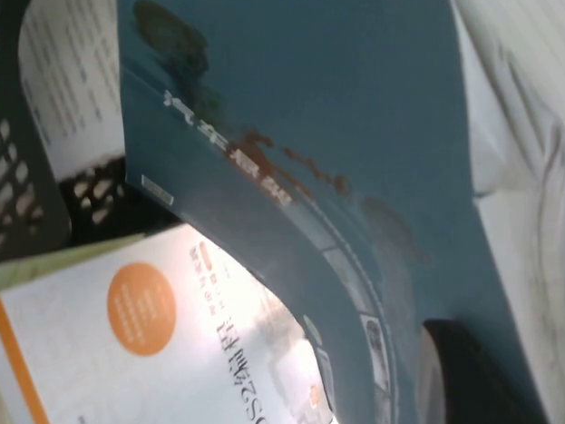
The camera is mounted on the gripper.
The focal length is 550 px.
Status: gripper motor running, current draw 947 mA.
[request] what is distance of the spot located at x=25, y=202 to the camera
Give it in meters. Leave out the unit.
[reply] 0.327
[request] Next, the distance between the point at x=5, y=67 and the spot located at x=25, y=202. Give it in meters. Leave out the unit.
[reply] 0.079
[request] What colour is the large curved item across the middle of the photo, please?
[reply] Dark blue-green
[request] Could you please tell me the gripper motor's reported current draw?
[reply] The gripper motor's reported current draw is 947 mA.
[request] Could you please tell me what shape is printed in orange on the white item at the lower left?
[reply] A round circle
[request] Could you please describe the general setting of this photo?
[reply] It is a close-up, blurry view of a cluttered area with printed items and a container with holes in it.
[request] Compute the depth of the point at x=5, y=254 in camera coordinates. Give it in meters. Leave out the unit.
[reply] 0.326
